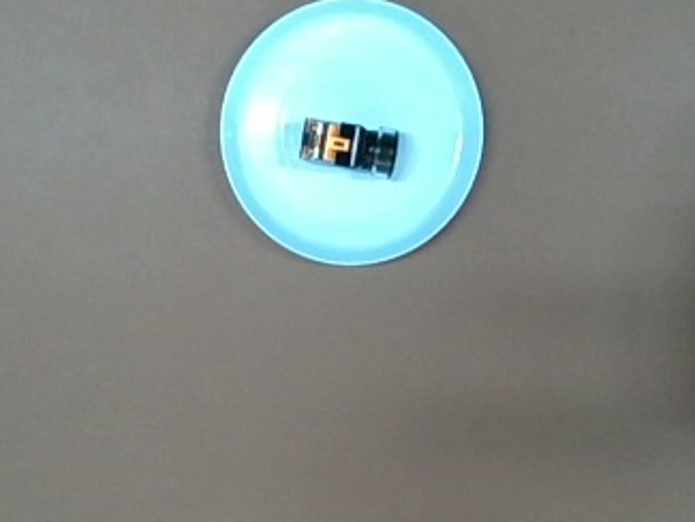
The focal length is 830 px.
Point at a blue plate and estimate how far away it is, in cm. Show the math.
Location: (351, 60)
Endpoints: (221, 131), (482, 131)
Size in pixels = 482 − 221 = 261 px
Actual size ≈ 18.5 cm
Depth = focal length × actual size ÷ size in pixels = 830 × 18.5 ÷ 261 = 58.8 cm
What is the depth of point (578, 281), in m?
0.61
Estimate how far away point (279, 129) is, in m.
0.60
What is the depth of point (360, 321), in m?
0.62
